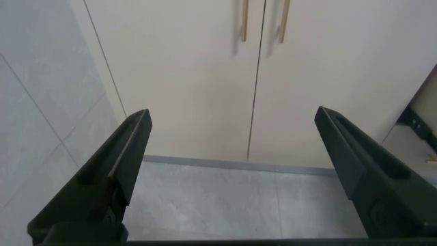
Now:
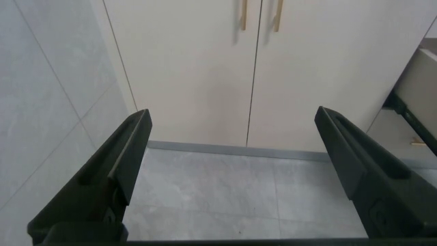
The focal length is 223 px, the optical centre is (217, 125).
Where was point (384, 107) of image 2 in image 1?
[398, 123]
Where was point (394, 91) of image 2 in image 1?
[411, 107]
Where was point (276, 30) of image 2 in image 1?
[280, 40]
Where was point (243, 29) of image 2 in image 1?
[243, 40]
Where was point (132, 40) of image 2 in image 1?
[121, 51]
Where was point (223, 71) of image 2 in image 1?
[222, 84]
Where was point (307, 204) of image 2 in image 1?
[313, 225]
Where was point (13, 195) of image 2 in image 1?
out of view
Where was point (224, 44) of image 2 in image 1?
[222, 55]
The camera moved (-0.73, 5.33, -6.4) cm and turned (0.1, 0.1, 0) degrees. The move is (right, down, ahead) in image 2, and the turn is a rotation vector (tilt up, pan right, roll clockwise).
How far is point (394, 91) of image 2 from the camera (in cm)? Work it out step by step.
Same point in image 1: (411, 107)
Lens distortion: small
Corrected for the turn = (411, 107) rotated by (-0.1, -0.1, 0) degrees = (410, 107)
Shift in x = 410 − 394 = 16 px
Pixels from centre = 410 − 217 = 193 px
Depth = (focal length × move right − pixels from centre × move ahead) ÷ shift = (223 × (-0.73) − 193 × (-6.4)) ÷ 16 = (-162.79 − (-1235.2)) ÷ 16 = 1072.41 ÷ 16 = 67.0 cm
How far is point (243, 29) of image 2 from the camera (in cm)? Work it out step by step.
Same point in image 1: (243, 40)
Lens distortion: small
Corrected for the turn = (243, 40) rotated by (-0.1, -0.1, 0) degrees = (243, 40)
Shift in y = 40 − 29 = 11 px
Pixels from centre = 40 − 125 = -85 px
Depth = (focal length × move down − pixels from centre × move ahead) ÷ shift = (223 × 5.33 − (-85) × (-6.4)) ÷ 11 = (1188.59 − 544) ÷ 11 = 644.59 ÷ 11 = 58.6 cm
